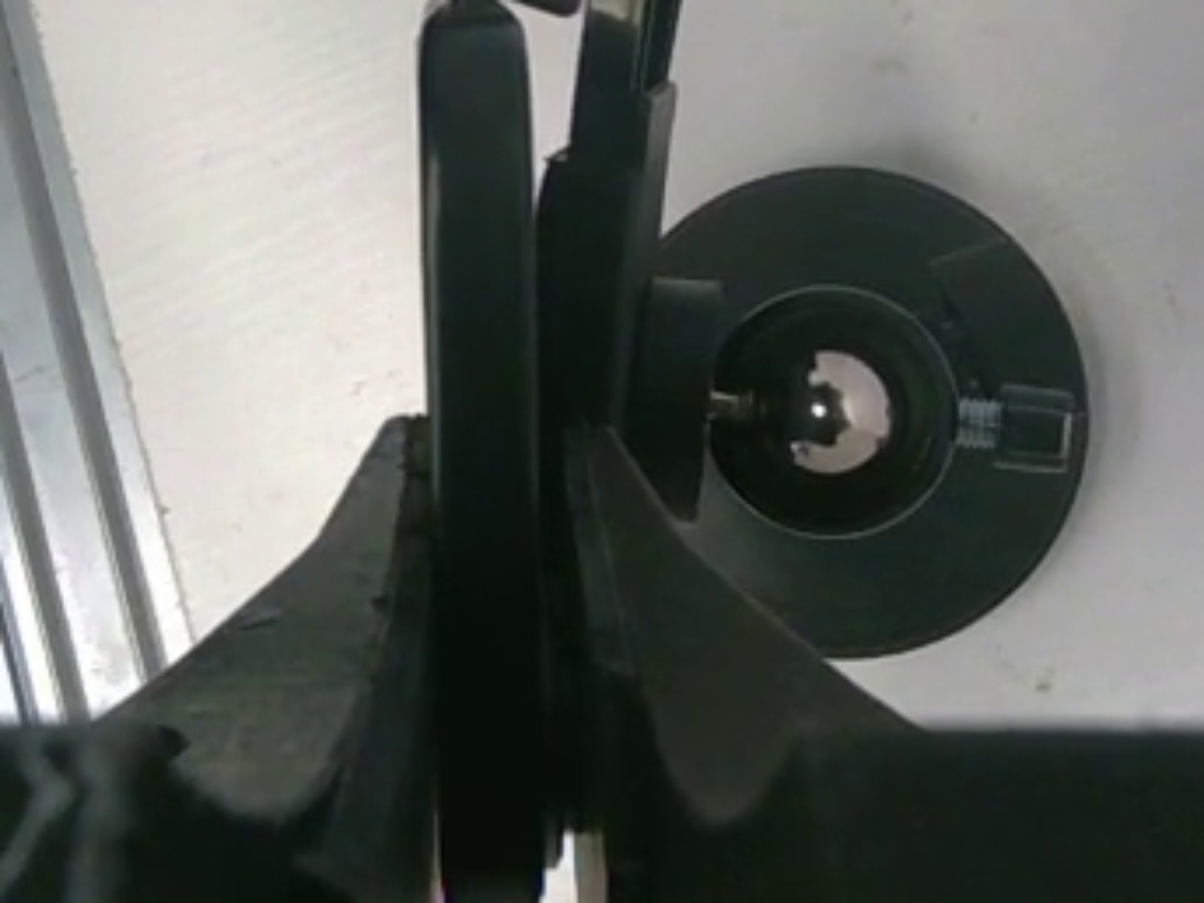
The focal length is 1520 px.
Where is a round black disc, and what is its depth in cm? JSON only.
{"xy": [876, 530], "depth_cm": 34.2}
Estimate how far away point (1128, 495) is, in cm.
33.7
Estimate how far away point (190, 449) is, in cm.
42.0
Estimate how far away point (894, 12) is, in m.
0.362
